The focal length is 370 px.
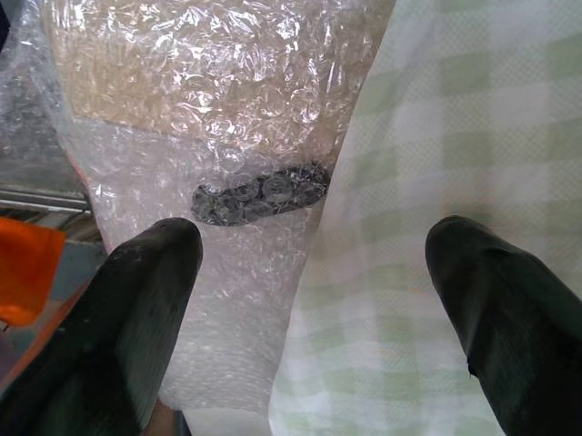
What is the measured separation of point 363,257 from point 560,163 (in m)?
0.062

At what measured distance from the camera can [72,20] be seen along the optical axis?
11.8 centimetres

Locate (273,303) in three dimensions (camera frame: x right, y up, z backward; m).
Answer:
(-0.011, -0.043, -0.184)

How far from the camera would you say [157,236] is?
8.3 centimetres

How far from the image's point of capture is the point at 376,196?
0.114 m

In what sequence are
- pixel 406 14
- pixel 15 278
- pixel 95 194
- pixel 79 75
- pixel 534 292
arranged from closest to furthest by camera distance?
1. pixel 534 292
2. pixel 406 14
3. pixel 79 75
4. pixel 95 194
5. pixel 15 278

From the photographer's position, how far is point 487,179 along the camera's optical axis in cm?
10.1

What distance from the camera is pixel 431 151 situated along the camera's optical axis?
0.336 feet

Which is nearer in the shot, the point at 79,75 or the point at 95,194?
the point at 79,75

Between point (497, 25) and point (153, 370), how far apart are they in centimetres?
10.7

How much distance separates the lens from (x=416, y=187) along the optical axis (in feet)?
0.356

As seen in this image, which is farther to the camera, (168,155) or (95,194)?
(95,194)

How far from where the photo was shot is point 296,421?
181 millimetres

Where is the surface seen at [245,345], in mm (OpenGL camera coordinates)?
(-30, -80, -228)

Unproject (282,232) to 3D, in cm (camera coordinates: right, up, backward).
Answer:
(-0.5, -0.6, -15.2)

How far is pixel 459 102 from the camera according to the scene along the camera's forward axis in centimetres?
9.5

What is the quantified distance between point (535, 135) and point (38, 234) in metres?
0.430

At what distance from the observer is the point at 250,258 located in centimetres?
16.3

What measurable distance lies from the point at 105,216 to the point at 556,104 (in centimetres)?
17.9

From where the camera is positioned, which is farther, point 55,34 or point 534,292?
point 55,34

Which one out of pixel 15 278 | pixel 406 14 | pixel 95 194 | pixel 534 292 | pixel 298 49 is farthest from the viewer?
pixel 15 278

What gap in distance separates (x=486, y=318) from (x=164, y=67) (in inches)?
4.60

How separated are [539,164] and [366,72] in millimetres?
53
